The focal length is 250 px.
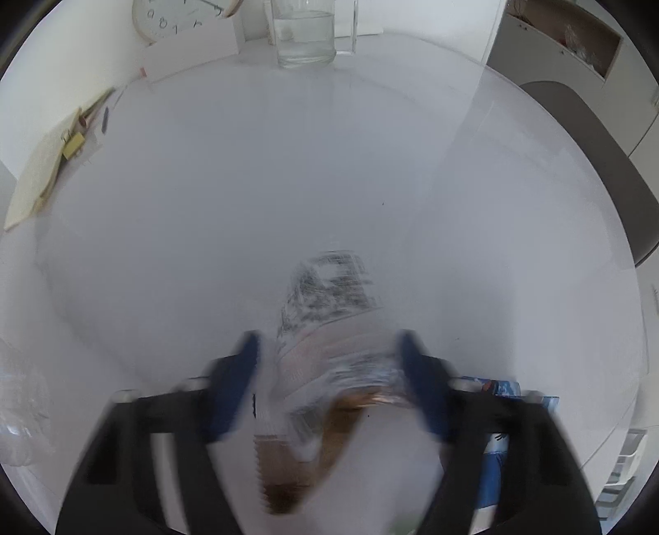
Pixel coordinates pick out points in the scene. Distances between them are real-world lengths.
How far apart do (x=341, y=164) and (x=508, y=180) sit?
0.541ft

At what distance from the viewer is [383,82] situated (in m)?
0.249

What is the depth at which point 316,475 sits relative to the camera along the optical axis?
0.345 feet

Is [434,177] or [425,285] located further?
[434,177]

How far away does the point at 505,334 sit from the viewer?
5.39 inches

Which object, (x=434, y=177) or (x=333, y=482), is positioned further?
(x=434, y=177)

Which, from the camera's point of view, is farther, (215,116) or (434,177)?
(215,116)

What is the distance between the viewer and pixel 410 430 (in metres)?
0.118

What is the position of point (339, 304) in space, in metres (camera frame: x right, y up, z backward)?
(0.004, -0.012, -0.093)

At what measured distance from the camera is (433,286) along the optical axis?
150 mm

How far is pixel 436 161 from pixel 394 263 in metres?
0.111

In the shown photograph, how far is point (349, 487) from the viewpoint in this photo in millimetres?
104

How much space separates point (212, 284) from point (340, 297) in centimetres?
9.5

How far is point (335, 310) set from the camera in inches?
3.61

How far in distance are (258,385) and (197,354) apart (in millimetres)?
42

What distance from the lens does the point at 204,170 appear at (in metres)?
0.187

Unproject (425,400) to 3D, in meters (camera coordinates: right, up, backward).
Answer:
(0.034, -0.046, -0.077)
